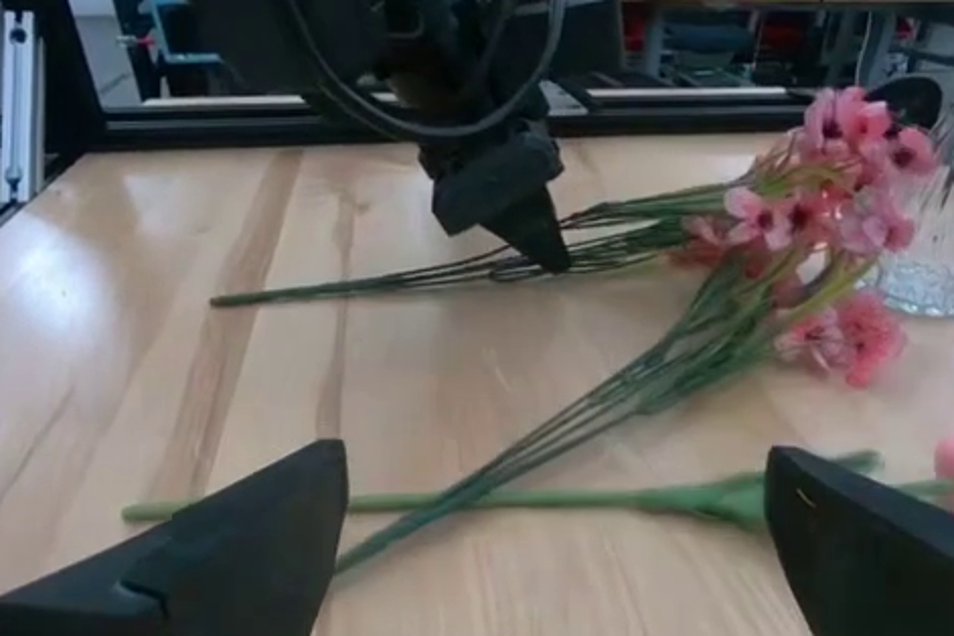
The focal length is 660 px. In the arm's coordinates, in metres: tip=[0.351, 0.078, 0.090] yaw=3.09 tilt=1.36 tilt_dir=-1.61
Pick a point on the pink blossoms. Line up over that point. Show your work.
Pink blossoms: at (831, 209)
Spot straight below the gripper: below the picture
Error right in the picture ≈ 0.133 m
Error up in the picture ≈ 0.191 m
Picture right, in the arm's axes = (cos(yaw), sin(yaw)) = (cos(3.09), sin(3.09)) = (-0.999, 0.052)
Picture up, in the arm's axes = (-sin(yaw), cos(yaw)) = (-0.052, -0.999)
Move = error right × picture right + error up × picture up = 0.133 × (-0.999, 0.052) + 0.191 × (-0.052, -0.999) = (-0.143, -0.184) m
Target = tip + move = (0.351, 0.078) + (-0.143, -0.184) = (0.208, -0.106) m
Distance to move = √((-0.143)² + (-0.184)²) = 0.233 m
Lined up before moving (within 0.02 m)? 0.233 ≥ 0.02, so no
